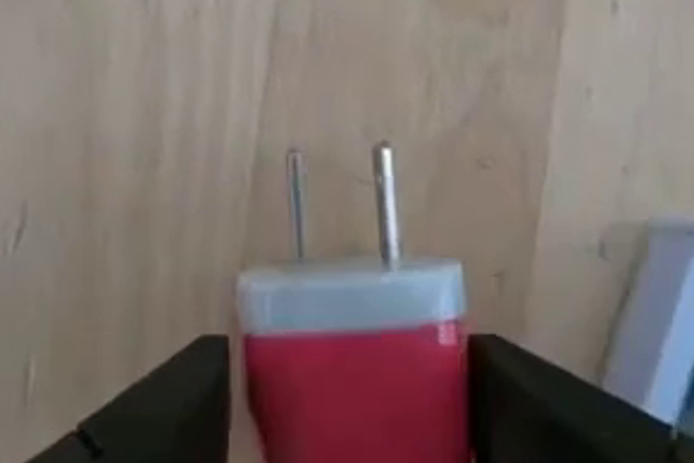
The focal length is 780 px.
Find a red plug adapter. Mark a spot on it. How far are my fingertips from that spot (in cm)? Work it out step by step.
Where the fingertips would meet: pixel (344, 364), depth ≈ 10.9 cm
Red plug adapter: pixel (356, 404), depth ≈ 9.6 cm
Ahead = object depth - fingertip depth = 9.6 - 10.9 = -1.3 cm
Right of the fingertips ≈ 0.0 cm
Down from the fingertips ≈ 0.3 cm
Total distance = √(ahead² + right² + down²) = √((-1.3)² + 0.0² + 0.3²) = 1.3 cm
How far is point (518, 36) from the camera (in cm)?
12.7
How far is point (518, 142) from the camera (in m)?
0.127
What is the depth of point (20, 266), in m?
0.119
